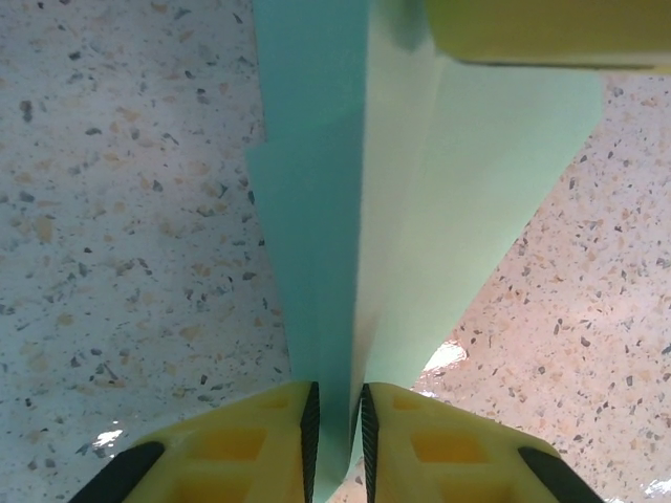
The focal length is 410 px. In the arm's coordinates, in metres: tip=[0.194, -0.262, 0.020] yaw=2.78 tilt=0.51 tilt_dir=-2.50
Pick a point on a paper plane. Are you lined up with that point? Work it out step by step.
Paper plane: at (440, 200)
Going straight down, the gripper lands at: (334, 390)
Gap right in the picture ≈ 0.030 m
Gap up in the picture ≈ 0.047 m
Picture right, in the arm's axes = (cos(yaw), sin(yaw)) = (cos(2.78), sin(2.78)) = (-0.935, 0.354)
Picture up, in the arm's axes = (-sin(yaw), cos(yaw)) = (-0.354, -0.935)
Move = gap right * picture right + gap up * picture up = 0.030 * (-0.935, 0.354) + 0.047 * (-0.354, -0.935) = (-0.045, -0.033) m
Goal = tip + move = (0.194, -0.262) + (-0.045, -0.033) = (0.149, -0.295) m
Length of the move = sqrt((-0.045)^2 + (-0.033)^2) = 0.056 m
Lined up (within 0.02 m)? 0.056 >= 0.02, so no
